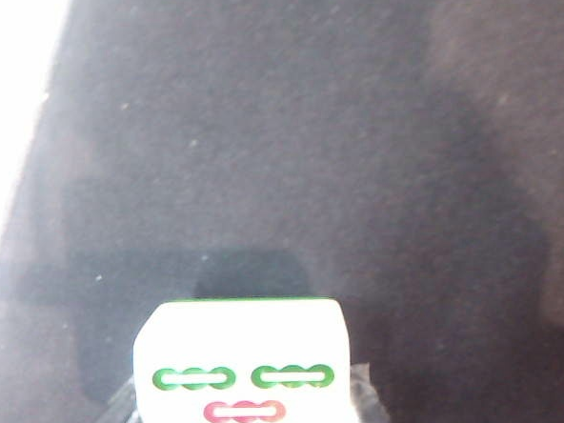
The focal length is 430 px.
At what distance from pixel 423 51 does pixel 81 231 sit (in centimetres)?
9.2

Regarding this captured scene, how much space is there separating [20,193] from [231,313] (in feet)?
0.212

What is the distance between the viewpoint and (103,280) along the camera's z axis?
11.5 centimetres

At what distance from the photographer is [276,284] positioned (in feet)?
0.347

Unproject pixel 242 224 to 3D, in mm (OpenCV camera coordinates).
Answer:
(-10, 3, 104)

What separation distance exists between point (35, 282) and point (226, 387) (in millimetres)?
64

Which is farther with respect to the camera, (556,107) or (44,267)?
(44,267)

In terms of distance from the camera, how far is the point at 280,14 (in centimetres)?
9.3

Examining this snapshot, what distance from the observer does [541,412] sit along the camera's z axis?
0.327ft

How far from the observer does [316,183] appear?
0.099m

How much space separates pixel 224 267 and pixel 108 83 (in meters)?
0.051

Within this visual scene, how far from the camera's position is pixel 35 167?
111 mm

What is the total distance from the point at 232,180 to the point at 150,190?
0.021 meters

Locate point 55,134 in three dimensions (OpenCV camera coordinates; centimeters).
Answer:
(-5.5, -1.9, 10.8)

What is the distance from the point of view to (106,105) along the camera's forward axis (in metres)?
0.104

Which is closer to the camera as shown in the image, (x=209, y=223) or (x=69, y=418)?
(x=209, y=223)

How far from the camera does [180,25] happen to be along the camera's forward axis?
9.7 centimetres

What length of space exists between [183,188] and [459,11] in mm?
71

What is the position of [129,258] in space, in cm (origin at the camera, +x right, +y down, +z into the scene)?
(-3.9, 1.2, 11.2)

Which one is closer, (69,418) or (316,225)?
(316,225)

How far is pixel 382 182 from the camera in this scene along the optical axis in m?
0.096
